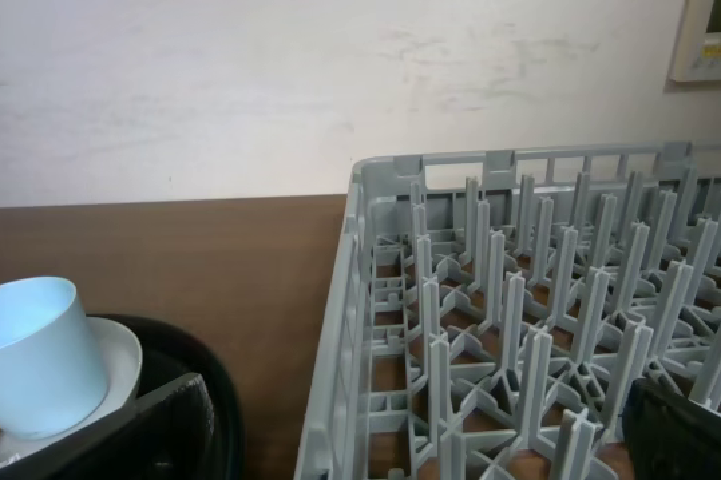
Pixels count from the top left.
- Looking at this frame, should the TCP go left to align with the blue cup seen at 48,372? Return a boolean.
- true
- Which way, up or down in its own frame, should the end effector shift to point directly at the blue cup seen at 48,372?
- You'd move down.
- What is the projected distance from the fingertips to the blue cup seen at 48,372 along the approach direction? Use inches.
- About 4.9 inches, forward only.
